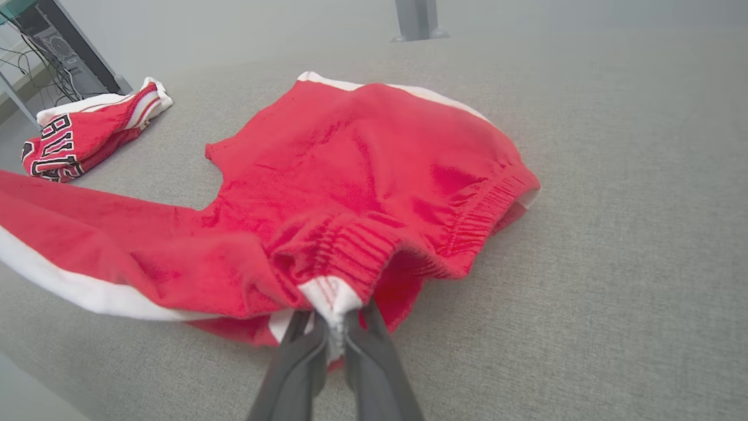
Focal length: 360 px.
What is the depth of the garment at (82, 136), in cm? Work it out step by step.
Real size ≈ 17.7 cm
Edges: (22, 156), (159, 113)
Size in pixels = √((159 − 22)² + (156 − 113)²) = 144 px
Depth = focal length × real size ÷ size in pixels = 360 × 17.7 ÷ 144 = 44.2 cm
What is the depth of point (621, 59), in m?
0.292
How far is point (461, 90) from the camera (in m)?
0.319
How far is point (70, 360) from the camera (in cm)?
27.5
